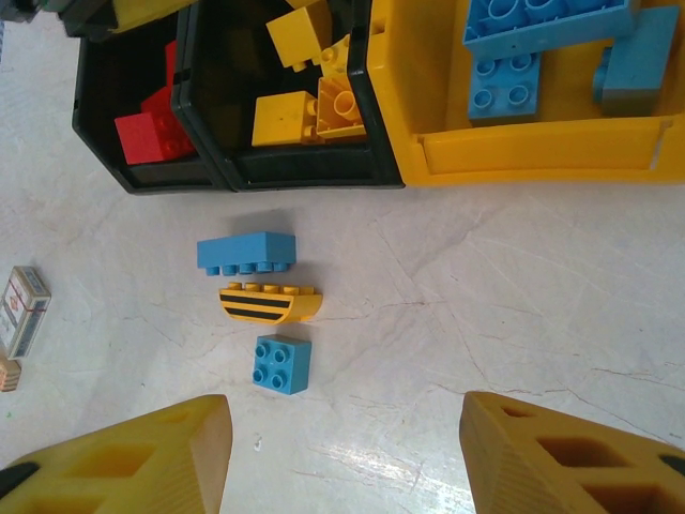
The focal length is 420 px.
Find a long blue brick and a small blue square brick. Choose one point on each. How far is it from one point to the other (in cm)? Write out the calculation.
Long blue brick: pixel (246, 254), depth ≈ 27.1 cm
Small blue square brick: pixel (283, 364), depth ≈ 26.6 cm
Offset in the image plane ≈ 7.4 cm
Depth offset = 27.1 - 26.6 = 0.5 cm
Distance = sqrt(offset in the image plane^2 + depth offset^2) = sqrt(7.4^2 + 0.5^2) = 7.4 cm
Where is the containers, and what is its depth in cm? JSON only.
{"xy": [230, 171], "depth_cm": 26.3}
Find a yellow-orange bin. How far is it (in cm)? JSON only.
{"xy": [535, 150], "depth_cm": 17.7}
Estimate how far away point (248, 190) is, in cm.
27.3
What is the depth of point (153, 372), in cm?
36.1
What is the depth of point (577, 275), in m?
0.201
